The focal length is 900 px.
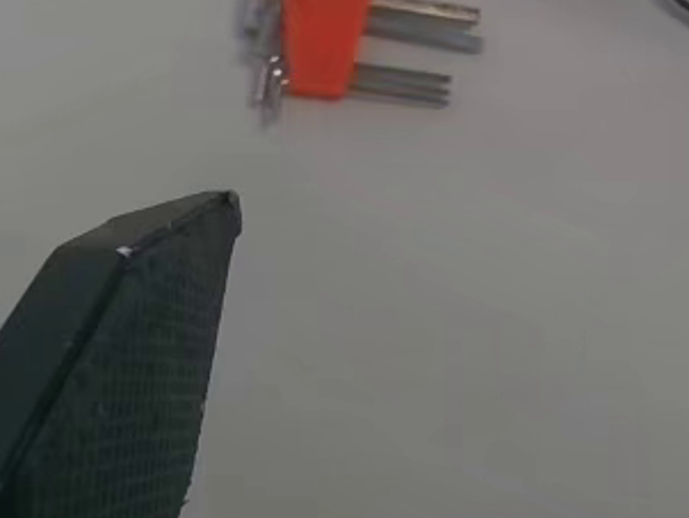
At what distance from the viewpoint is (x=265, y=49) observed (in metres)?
0.249

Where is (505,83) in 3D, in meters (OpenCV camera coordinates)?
(0.046, -0.051, 0.254)

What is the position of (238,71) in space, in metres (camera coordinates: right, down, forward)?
(-0.028, -0.051, 0.247)

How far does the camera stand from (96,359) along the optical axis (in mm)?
71

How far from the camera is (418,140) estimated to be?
24.2 centimetres

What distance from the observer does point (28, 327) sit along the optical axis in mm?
72

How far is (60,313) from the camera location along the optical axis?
7.3cm

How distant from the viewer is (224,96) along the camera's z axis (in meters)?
0.243

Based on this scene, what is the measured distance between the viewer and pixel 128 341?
76mm

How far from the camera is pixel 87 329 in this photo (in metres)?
0.070

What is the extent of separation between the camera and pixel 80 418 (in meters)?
0.069
